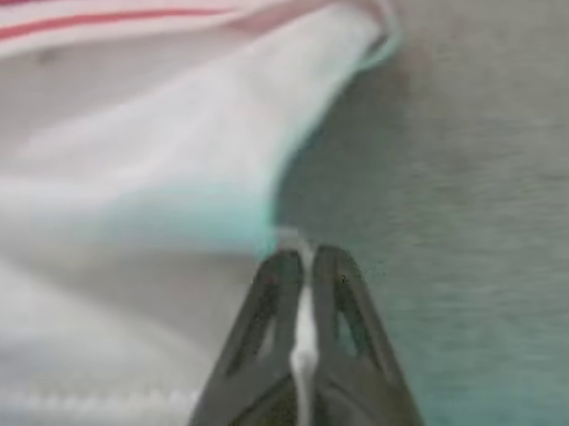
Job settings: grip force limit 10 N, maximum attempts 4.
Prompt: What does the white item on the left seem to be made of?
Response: It seems to be made of soft fabric.

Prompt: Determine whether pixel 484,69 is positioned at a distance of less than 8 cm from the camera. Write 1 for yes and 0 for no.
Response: 0

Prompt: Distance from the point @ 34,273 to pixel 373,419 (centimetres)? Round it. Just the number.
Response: 6

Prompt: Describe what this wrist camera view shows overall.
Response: A dark two-fingered gripper reaches in from the bottom edge and is at the edge of a light-colored piece of cloth. The cloth is mostly white with a reddish stripe near the top left and some pale teal along its edge. It lies on a plain grey-green surface, and the whole picture is blurry.

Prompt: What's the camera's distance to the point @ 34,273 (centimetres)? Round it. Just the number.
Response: 10

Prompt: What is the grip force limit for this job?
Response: The grip force limit is 10 N.

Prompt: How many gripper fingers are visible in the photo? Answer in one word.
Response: Two

